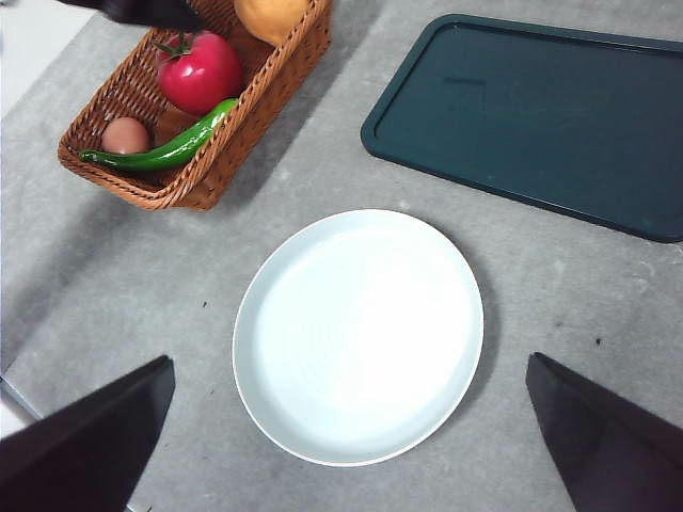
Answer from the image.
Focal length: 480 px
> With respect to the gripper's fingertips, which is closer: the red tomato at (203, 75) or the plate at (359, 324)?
plate
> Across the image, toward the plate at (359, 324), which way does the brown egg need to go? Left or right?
right
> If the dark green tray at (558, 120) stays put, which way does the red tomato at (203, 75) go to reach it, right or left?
right
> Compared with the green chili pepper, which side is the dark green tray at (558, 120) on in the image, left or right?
right
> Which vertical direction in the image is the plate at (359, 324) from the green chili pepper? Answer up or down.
down
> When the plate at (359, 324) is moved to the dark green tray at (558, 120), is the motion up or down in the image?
up
